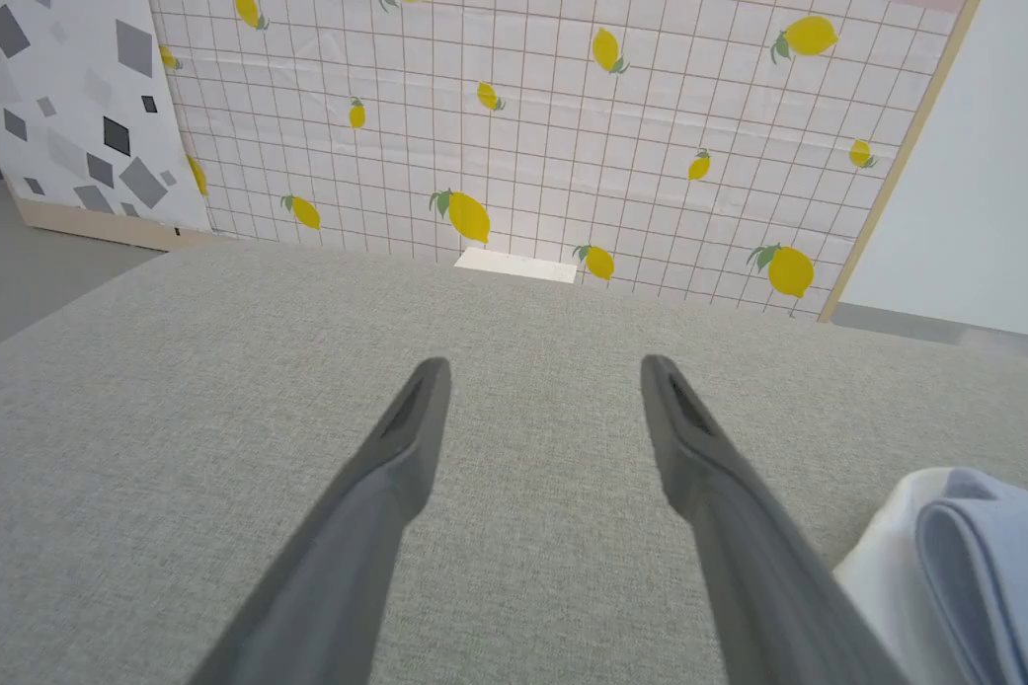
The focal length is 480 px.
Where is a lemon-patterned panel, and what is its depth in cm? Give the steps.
Location: (537, 127)
Edge pixels: (197, 160), (897, 160)
Span in pixels = 897 - 197 = 700 px
Physical span ≈ 125.7 cm
Depth = focal length × physical span / span in pixels = 480 × 125.7 / 700 = 86.2 cm
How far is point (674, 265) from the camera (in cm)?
89.1
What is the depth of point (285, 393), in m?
0.257
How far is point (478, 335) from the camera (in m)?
0.318
